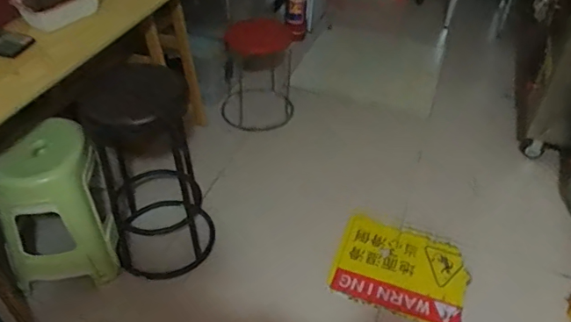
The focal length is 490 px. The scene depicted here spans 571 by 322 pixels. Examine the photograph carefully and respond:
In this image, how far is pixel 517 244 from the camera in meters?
1.94

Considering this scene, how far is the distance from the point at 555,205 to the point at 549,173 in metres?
0.29

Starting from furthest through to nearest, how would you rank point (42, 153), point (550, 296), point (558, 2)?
1. point (558, 2)
2. point (550, 296)
3. point (42, 153)

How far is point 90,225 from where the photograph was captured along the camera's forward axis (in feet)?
5.36

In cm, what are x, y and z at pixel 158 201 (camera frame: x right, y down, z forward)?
(-52.9, 16.8, 202.8)

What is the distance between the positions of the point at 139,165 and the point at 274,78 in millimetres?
828

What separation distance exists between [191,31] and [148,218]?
845mm

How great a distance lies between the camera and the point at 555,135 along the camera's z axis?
2.27m

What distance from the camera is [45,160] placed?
59.57 inches

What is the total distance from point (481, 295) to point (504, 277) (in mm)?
120

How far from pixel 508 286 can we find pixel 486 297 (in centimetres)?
9.6

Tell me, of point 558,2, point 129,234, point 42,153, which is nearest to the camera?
point 42,153

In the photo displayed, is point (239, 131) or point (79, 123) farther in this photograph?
point (239, 131)

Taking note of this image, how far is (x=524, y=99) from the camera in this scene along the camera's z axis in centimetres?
238.3

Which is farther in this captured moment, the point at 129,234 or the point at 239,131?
the point at 239,131

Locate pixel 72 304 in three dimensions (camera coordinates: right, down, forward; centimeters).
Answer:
(-78.1, 52.8, 177.6)

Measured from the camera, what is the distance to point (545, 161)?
7.954ft

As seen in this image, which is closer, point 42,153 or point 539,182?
point 42,153

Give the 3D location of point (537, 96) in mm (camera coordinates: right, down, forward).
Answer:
(1143, -295, 2246)

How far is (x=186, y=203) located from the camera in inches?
81.75

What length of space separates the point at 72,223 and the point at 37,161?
0.787ft

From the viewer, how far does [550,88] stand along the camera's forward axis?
2.17m

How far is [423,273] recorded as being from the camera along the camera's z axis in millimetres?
1807
